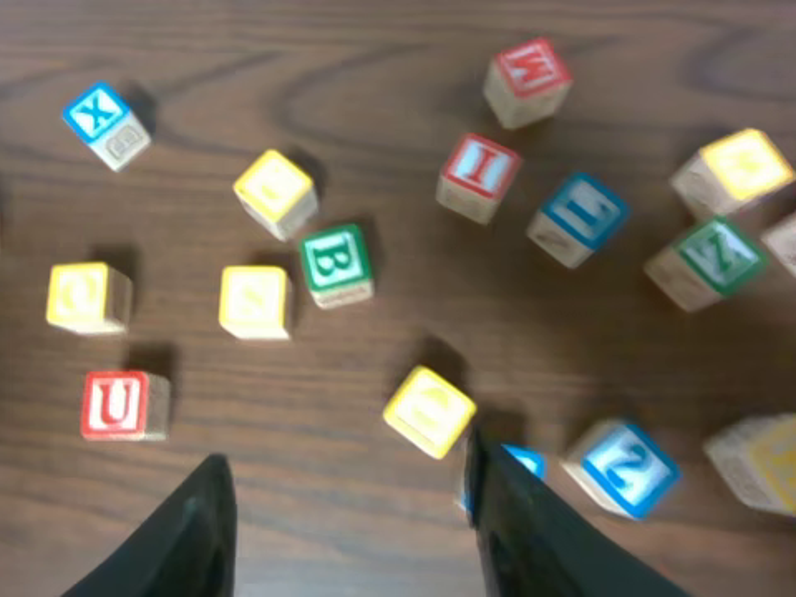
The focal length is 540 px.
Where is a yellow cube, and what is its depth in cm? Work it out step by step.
Location: (431, 408)
Edges: (398, 388), (459, 434)
Size in the image = √((459 − 398)² + (434 − 388)²) = 76 px
True size ≈ 3.3 cm
Distance = focal length × true size ÷ size in the image = 540 × 3.3 ÷ 76 = 23.4 cm
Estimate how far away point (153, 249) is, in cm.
30.5
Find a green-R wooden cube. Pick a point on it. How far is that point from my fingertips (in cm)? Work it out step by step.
Where the fingertips would meet: pixel (335, 493), depth ≈ 9.5 cm
Green-R wooden cube: pixel (335, 262), depth ≈ 26.0 cm
Forward = object depth − fingertip depth = 26.0 − 9.5 = 16.5 cm
Right of the fingertips ≈ 0.0 cm
Down from the fingertips ≈ -5.1 cm
Straight-line distance = √(forward² + right² + down²) = √(16.5² + 0.0² + (-5.1)²) = 17.3 cm
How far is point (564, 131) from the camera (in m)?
0.300
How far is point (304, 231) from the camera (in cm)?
29.8
